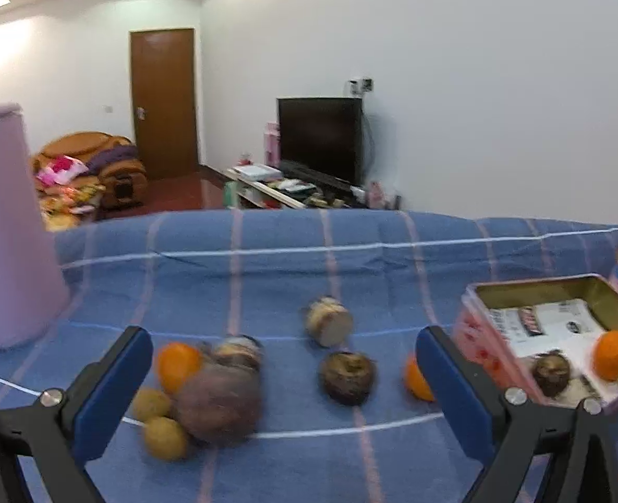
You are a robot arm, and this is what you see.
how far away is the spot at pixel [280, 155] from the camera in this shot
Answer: 209.8 cm
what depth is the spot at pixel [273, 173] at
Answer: 205.8 cm
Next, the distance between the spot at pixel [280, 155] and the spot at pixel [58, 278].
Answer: 196.3 cm
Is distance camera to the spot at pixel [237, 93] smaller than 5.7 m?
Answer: yes
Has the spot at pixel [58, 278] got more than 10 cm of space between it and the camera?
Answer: yes
